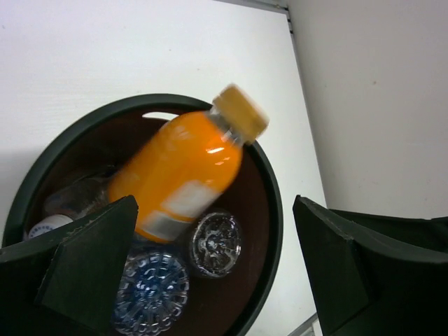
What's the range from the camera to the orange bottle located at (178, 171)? 18.7cm
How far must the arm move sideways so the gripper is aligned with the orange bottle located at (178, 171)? 2.5cm left
